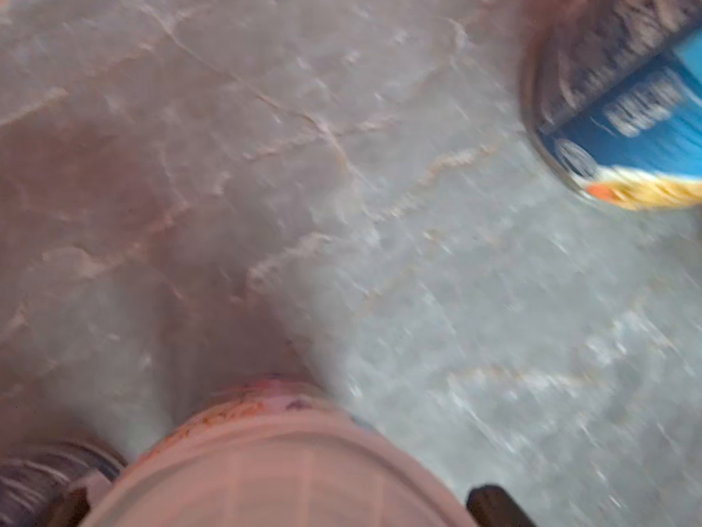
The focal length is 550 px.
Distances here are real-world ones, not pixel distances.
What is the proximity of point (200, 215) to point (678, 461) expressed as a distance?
0.198 m

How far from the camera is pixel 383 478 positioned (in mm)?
81

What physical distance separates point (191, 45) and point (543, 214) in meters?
0.159

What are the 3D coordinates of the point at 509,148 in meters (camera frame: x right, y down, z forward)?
(0.063, -0.044, 0.231)

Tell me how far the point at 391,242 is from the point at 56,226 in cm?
13.7

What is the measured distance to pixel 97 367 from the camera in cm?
21.2

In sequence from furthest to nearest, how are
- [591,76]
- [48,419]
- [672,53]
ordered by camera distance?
[48,419] > [591,76] > [672,53]

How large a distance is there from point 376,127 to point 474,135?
4.0cm

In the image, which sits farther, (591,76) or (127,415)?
(127,415)

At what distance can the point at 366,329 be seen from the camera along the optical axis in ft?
0.726

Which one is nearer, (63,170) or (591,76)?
(591,76)

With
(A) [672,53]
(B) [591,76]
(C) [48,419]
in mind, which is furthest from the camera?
(C) [48,419]

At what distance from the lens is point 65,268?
0.699 feet

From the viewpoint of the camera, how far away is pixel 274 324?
0.716 ft

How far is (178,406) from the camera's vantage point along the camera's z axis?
0.213 meters

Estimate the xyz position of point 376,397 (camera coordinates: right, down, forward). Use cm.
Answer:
(0.8, 4.7, 22.0)

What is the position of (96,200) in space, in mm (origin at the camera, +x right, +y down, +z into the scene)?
(-106, -24, 216)

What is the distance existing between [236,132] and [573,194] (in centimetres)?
13.8

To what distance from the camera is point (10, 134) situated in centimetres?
21.5

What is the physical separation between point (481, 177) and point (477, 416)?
0.086m

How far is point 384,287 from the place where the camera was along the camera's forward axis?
0.731 feet

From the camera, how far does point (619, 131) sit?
7.23 inches
